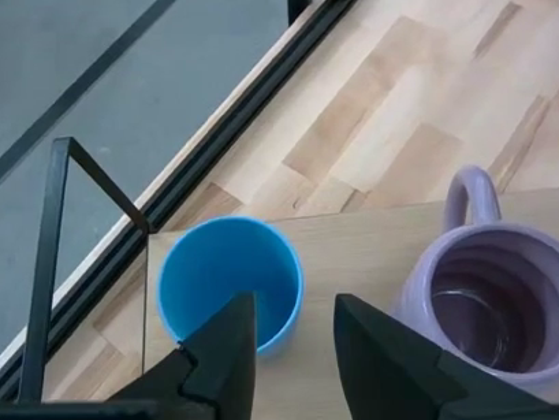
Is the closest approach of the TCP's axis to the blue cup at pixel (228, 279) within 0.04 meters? no
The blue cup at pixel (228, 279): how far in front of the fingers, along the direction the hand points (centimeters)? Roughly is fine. 18 centimeters or so.
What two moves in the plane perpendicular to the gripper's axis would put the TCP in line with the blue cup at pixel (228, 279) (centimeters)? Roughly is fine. Shift 3 centimeters to the left and 8 centimeters down.
